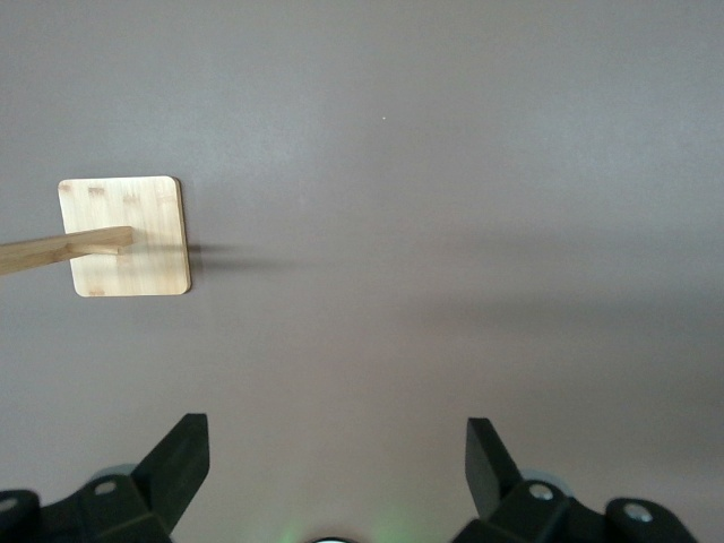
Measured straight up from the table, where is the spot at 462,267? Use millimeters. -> The spot at 462,267 is 0 mm above the table.
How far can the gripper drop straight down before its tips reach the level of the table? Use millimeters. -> To bring its tips level with the table, the hand must descend 441 mm.
